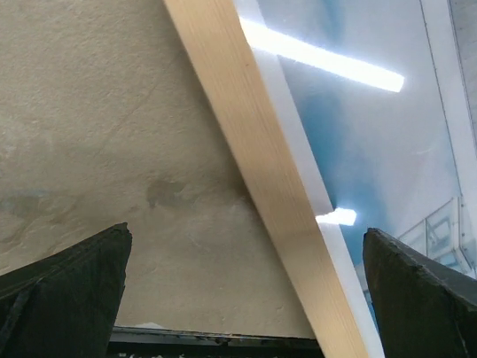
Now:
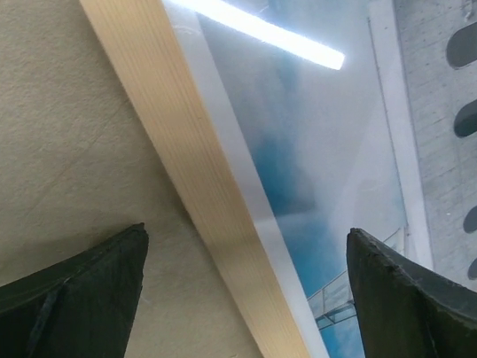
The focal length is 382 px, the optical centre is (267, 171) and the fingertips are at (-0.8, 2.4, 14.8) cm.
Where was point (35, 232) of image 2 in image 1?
[103, 172]
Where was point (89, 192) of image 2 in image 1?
[148, 136]
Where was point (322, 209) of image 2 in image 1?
[369, 172]
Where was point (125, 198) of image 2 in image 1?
[179, 143]
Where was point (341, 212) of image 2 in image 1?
[389, 176]
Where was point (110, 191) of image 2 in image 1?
[166, 136]
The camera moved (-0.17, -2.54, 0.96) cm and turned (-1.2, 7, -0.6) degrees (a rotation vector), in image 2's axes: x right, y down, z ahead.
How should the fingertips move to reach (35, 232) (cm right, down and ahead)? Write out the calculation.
In image 1: (103, 172)
Lens distortion: small
Without the rotation = (103, 172) rotated by (1.2, -7, 0.6) degrees = (44, 162)
Parallax in y = 162 - 232 = -70 px
Pixels from centre = 162 - 171 = -9 px
Depth = (focal length * move down - pixels from centre * move ahead) / parallax = (382 * (-2.54) - (-9) * 0.96) / (-70) = (-970.28 - (-8.64)) / (-70) = -961.64 / (-70) = 13.7 cm
Right of the camera = (x - centre x) * depth / focal length = (35 - 267) * 13.7 / 382 = -8.3 cm
Down from the camera = (y - centre y) * depth / focal length = (232 - 171) * 13.7 / 382 = 2.2 cm
From the fingertips = (right, down, depth) - fingertips = (-8.3, 2.2, 13.7) - (-0.8, 2.4, 14.8) = (-7.5, -0.2, -1.1) cm
Between the fingers? no
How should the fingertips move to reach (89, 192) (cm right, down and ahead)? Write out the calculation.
In image 1: (148, 136)
Lens distortion: small
Without the rotation = (148, 136) rotated by (1.2, -7, 0.6) degrees = (95, 124)
Parallax in y = 124 - 192 = -68 px
Pixels from centre = 124 - 171 = -47 px
Depth = (focal length * move down - pixels from centre * move ahead) / parallax = (382 * (-2.54) - (-47) * 0.96) / (-68) = (-970.28 - (-45.12)) / (-68) = -925.16 / (-68) = 13.6 cm
Right of the camera = (x - centre x) * depth / focal length = (89 - 267) * 13.6 / 382 = -6.3 cm
Down from the camera = (y - centre y) * depth / focal length = (192 - 171) * 13.6 / 382 = 0.7 cm
From the fingertips = (right, down, depth) - fingertips = (-6.3, 0.7, 13.6) - (-0.8, 2.4, 14.8) = (-5.5, -1.7, -1.2) cm
Between the fingers? no
